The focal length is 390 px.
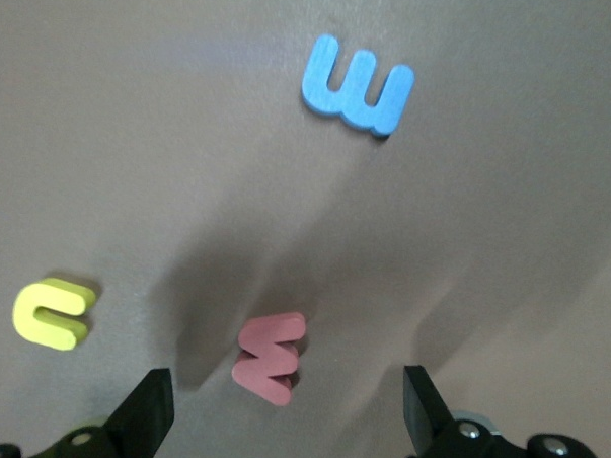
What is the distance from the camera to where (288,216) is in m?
0.148

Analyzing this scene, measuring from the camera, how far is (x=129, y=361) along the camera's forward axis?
6.14 inches

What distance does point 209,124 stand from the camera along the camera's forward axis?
0.143m

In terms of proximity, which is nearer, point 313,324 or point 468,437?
point 468,437

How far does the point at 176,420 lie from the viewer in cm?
16.0

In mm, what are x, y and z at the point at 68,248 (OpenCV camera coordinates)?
(-90, 7, 149)

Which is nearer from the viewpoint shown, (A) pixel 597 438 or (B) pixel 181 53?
(B) pixel 181 53

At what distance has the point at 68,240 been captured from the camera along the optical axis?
0.488ft

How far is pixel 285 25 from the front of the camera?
138 mm

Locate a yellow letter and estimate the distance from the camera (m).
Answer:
(54,311), 0.151 m

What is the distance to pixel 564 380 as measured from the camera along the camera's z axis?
15.8cm

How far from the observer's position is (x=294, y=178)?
5.75 inches

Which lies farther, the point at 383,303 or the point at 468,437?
the point at 383,303

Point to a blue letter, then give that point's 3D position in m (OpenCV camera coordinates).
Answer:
[358,86], at (0.018, -0.049, 0.135)

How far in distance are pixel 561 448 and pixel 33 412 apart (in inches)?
7.28

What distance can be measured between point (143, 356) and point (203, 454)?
0.049 m

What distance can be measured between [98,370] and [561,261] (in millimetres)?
188

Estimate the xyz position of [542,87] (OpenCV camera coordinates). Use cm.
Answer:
(8.7, -5.2, 14.1)
